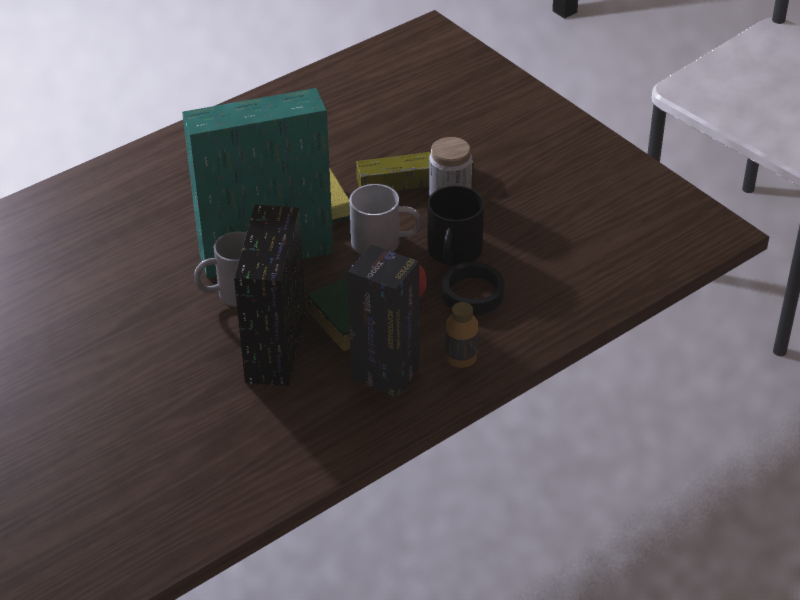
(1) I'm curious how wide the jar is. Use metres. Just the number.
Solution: 0.07
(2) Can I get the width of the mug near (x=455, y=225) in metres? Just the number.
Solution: 0.08
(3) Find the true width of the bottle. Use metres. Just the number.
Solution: 0.04
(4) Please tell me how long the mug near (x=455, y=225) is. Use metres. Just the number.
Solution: 0.13
